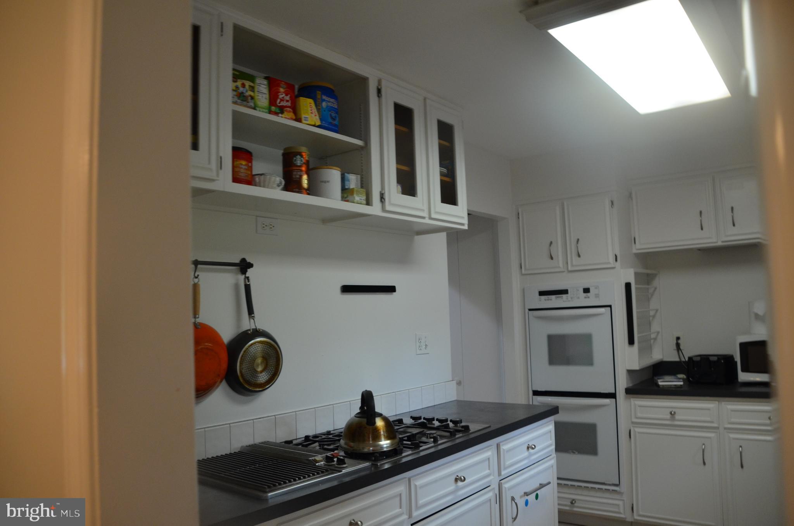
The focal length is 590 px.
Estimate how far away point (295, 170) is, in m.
2.256
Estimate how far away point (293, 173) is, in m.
2.256
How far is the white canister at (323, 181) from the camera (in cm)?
244.3
